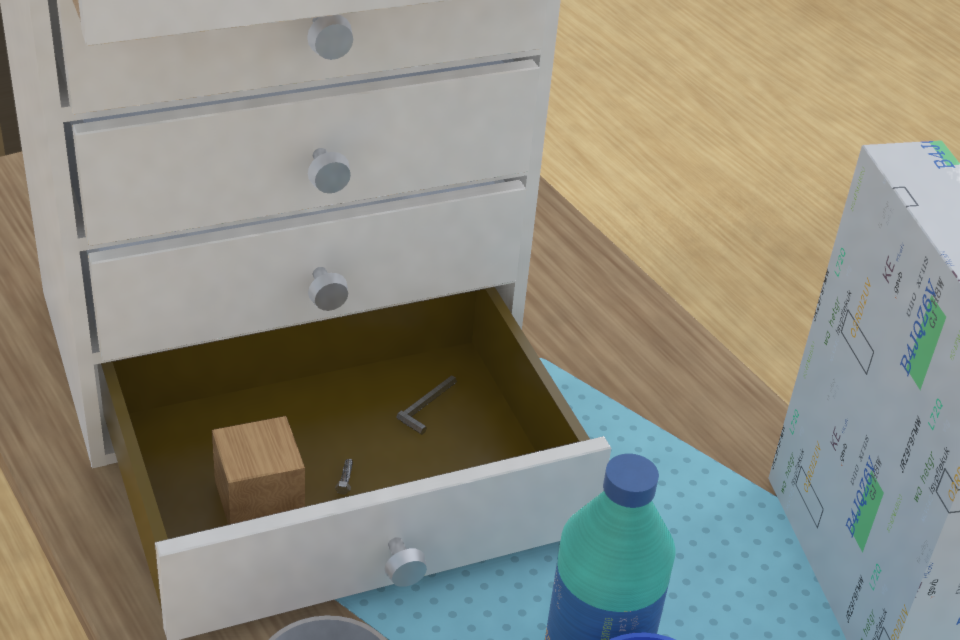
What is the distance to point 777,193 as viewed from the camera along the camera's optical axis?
2532 millimetres

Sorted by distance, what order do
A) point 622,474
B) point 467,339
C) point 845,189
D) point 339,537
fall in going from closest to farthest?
1. point 622,474
2. point 339,537
3. point 467,339
4. point 845,189

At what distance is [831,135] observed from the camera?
2.687 metres

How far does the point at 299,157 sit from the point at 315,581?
0.277 metres

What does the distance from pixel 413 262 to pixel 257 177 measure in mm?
146

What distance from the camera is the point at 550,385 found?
1.070 m

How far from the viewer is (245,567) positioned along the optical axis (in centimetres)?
94.0

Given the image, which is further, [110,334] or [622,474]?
[110,334]

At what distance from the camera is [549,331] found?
1.243 m

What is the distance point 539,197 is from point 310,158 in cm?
45.1

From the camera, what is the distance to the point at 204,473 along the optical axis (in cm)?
107.2

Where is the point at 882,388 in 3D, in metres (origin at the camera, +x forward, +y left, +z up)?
(0.933, -0.252, -0.043)

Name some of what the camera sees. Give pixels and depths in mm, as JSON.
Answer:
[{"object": "block", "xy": [258, 470], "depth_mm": 1006}, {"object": "hex key", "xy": [422, 404], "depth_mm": 1135}]

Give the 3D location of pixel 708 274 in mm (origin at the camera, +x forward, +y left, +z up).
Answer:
(2345, -359, 72)

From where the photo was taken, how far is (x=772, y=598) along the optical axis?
1038 millimetres

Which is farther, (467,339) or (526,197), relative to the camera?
(467,339)

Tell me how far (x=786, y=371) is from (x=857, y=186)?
1262mm

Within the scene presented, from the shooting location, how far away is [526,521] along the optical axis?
102.0cm
